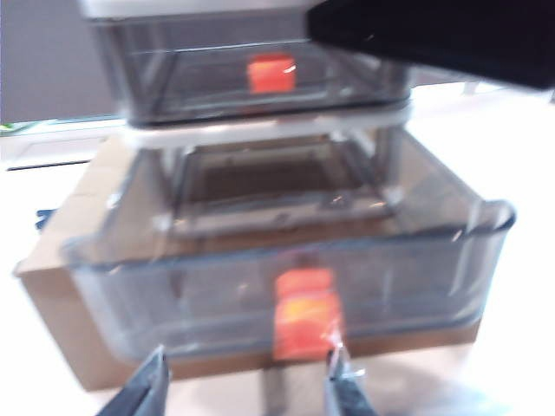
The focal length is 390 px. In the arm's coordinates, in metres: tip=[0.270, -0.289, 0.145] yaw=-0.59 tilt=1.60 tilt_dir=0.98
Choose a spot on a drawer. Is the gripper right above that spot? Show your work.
Drawer: at (259, 112)
Going straight down, the gripper lands: below the picture
Offset right in the picture ≈ -0.001 m
Offset up in the picture ≈ 0.105 m
Picture right, in the arm's axes = (cos(yaw), sin(yaw)) = (cos(-0.59), sin(-0.59)) = (0.831, -0.556)
Picture up, in the arm's axes = (-sin(yaw), cos(yaw)) = (0.556, 0.831)
Move = offset right · picture right + offset up · picture up = -0.001 · (0.831, -0.556) + 0.105 · (0.556, 0.831) = (0.058, 0.088) m
Goal = tip + move = (0.270, -0.289) + (0.058, 0.088) = (0.328, -0.201) m
Distance to move = √(0.058² + 0.088²) = 0.105 m
Lined up (within 0.02 m)? 0.105 ≥ 0.02, so no
